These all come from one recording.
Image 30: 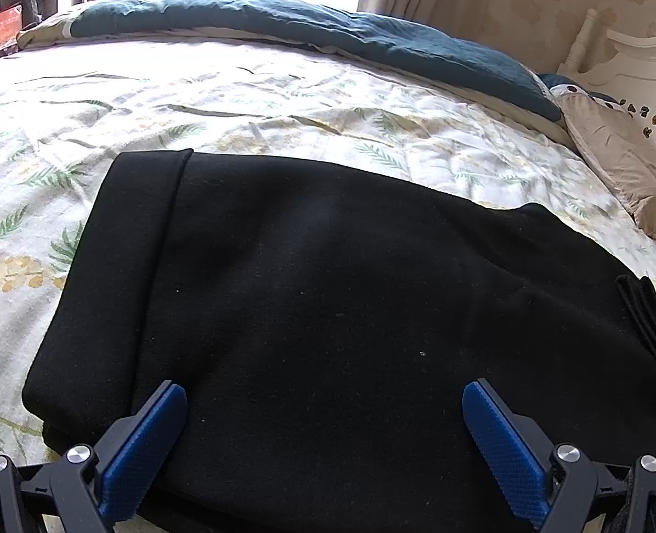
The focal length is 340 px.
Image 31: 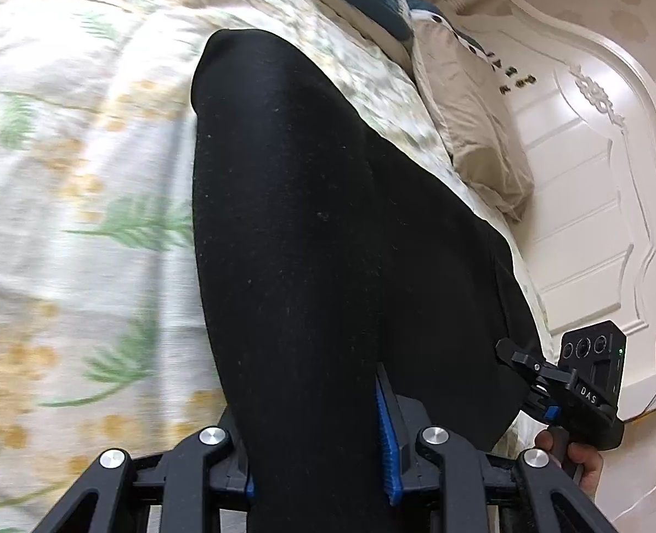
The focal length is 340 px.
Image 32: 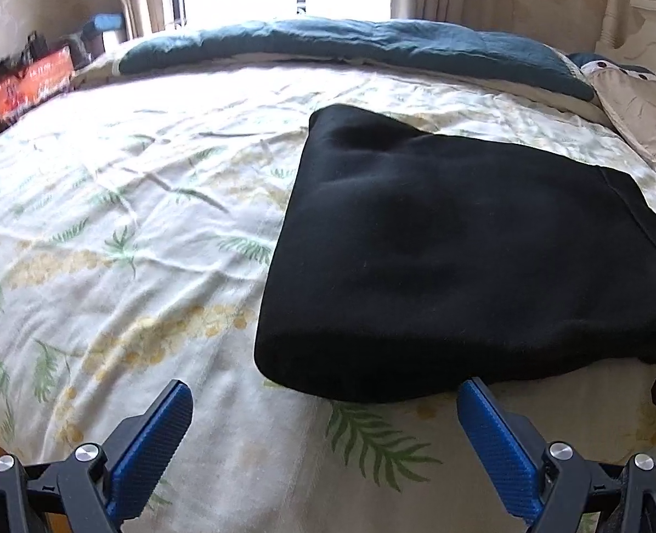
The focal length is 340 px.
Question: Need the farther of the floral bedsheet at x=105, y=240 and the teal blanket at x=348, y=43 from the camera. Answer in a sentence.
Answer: The teal blanket is deeper.

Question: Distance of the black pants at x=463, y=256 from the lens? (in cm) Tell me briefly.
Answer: Around 14.3 centimetres.

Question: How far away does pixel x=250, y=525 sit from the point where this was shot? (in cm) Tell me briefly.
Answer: Roughly 10.6 centimetres.

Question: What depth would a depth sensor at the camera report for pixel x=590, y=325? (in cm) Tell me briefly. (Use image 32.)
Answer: 11.2 centimetres from the camera.

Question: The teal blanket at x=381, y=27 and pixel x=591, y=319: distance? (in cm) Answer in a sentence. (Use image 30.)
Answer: It's about 78.2 centimetres.

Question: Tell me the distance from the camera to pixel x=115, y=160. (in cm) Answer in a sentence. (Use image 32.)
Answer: I'd say 32.0 centimetres.

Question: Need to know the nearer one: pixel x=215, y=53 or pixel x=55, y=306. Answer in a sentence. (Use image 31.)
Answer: Pixel x=55, y=306 is closer to the camera.

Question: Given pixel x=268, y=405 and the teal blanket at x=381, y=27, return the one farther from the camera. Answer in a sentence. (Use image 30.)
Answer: The teal blanket at x=381, y=27 is further.

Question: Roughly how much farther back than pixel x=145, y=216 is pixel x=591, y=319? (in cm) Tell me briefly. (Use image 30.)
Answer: Approximately 2.6 centimetres.

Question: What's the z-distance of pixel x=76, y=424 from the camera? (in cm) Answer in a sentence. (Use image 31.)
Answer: It's roughly 7.5 centimetres from the lens.

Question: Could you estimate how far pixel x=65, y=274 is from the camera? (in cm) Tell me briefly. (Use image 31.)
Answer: Maybe 9.2 centimetres.

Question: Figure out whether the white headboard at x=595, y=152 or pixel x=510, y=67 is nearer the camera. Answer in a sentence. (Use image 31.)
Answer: That would be the white headboard at x=595, y=152.

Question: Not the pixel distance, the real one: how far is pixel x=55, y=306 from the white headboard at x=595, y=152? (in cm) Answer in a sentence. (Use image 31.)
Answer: I get 101.2 centimetres.

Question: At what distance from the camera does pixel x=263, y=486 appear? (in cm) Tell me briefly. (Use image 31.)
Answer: Roughly 7.0 centimetres.

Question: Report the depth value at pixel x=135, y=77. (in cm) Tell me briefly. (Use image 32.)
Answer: 75.8 centimetres, roughly.

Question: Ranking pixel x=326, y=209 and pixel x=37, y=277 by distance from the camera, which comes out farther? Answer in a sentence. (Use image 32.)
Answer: My answer is pixel x=37, y=277.

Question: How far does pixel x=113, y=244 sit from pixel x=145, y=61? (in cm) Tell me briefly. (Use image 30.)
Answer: ~46.6 centimetres

